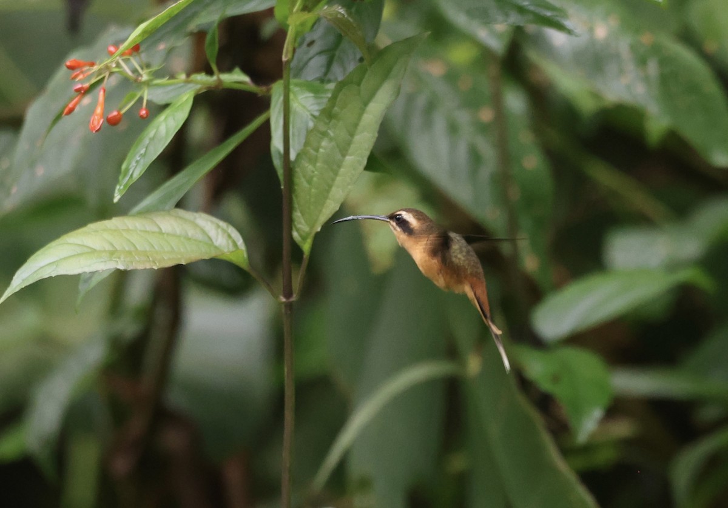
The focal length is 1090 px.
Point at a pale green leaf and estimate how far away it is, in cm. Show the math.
Location: (344, 139)
Edge pixels: (293, 233), (411, 37)
Size in the image = √((411 - 293)² + (233 - 37)²) = 229 px
True size ≈ 8.7 cm
Distance = focal length × true size / size in the image = 1090 × 8.7 / 229 = 41.4 cm
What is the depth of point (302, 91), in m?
0.441
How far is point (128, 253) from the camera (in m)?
0.407
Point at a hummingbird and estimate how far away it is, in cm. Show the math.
Location: (441, 260)
Edge pixels: (395, 211), (509, 370)
Size in the image = √((509 - 395)² + (370 - 211)²) = 196 px
True size ≈ 6.9 cm
Distance = focal length × true size / size in the image = 1090 × 6.9 / 196 = 38.4 cm
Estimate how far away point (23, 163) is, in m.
0.587
